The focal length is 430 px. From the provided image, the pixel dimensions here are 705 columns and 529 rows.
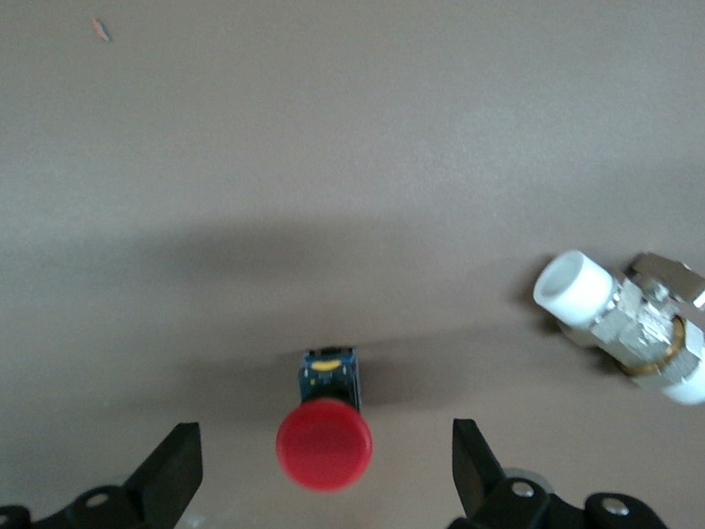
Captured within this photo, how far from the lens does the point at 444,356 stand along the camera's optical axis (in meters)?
0.24

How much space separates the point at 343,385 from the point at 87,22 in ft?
0.73

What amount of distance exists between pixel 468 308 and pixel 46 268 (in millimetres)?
234

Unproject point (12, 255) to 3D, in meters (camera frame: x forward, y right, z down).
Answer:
(0.231, -0.187, -0.008)

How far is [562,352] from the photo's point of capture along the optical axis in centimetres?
24.4

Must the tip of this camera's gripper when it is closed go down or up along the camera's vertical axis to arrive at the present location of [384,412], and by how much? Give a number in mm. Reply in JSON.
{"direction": "down", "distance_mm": 21}

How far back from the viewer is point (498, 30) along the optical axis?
8.56 inches

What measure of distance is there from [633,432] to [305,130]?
25.8 cm

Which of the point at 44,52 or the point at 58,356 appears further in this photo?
the point at 58,356

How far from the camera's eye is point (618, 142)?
22.7 cm

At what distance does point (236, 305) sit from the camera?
0.24 meters

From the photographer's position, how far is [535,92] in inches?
8.75

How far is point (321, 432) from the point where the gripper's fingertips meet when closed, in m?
0.006

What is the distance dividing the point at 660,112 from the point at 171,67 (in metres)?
0.26

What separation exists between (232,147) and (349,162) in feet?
0.20

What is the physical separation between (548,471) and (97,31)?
0.35 meters

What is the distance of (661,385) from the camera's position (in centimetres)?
21.8

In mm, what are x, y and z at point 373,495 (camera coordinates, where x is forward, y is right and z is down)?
(256, 11, 137)

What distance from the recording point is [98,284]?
23.4 cm

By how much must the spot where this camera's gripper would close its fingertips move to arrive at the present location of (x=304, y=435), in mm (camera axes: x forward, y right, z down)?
(5, -10, 4)

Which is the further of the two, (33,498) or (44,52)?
(33,498)

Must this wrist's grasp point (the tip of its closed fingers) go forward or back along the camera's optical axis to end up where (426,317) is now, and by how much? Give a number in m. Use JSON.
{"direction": "forward", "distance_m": 0.076}

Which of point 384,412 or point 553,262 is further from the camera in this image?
point 384,412

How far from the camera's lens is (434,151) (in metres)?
0.23

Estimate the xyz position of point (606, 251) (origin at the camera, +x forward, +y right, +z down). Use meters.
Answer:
(0.236, 0.139, -0.010)
